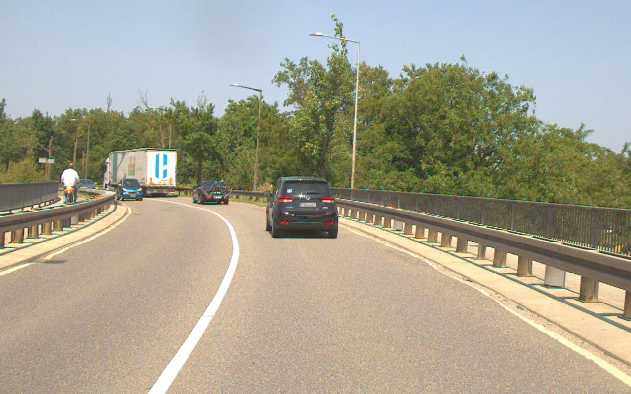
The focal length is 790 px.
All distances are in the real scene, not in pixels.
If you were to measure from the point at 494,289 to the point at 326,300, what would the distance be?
8.48 ft

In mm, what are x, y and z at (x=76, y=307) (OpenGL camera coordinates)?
(-2857, -1256, -9739)

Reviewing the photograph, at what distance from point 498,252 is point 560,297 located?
12.1 ft

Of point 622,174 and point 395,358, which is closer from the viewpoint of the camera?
point 395,358

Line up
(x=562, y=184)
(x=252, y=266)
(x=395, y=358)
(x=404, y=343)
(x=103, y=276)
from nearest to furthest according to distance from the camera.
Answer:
(x=395, y=358), (x=404, y=343), (x=103, y=276), (x=252, y=266), (x=562, y=184)

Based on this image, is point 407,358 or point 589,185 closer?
point 407,358

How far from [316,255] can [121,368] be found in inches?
393

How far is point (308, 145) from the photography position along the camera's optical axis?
48988 mm

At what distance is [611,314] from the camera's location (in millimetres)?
8625

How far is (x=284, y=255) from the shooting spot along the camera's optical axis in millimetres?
16364

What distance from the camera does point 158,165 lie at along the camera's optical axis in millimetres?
67246

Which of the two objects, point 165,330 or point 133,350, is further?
point 165,330

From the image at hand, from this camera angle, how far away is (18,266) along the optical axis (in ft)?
46.5

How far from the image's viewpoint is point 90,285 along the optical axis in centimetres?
1179

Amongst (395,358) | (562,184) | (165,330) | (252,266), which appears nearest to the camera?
(395,358)

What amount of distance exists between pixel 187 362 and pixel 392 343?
6.42ft

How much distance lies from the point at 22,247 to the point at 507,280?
10.1 meters

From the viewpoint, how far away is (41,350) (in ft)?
23.6

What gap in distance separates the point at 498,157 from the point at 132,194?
26.9m

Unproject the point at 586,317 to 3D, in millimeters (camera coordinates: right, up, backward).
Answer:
(2987, -1261, -8630)

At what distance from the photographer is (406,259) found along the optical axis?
1558 cm

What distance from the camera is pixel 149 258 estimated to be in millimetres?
15624

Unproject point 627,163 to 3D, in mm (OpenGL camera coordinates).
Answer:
(20311, 2063, -50543)
